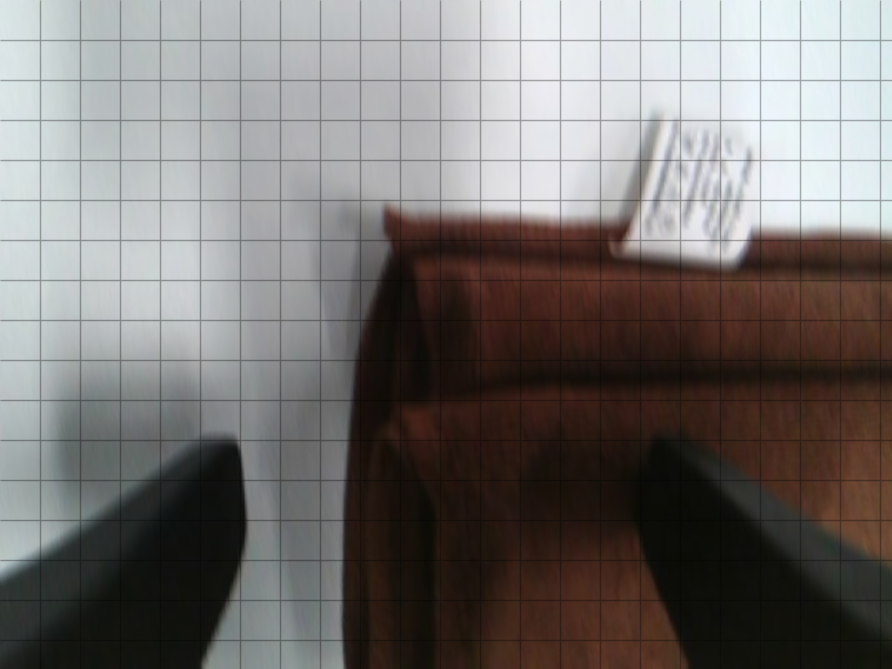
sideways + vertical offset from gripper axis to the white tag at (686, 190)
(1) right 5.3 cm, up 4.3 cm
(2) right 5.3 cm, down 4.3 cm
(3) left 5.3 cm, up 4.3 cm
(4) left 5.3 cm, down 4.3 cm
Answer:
1
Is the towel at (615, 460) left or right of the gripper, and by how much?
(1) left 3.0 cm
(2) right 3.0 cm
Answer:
2
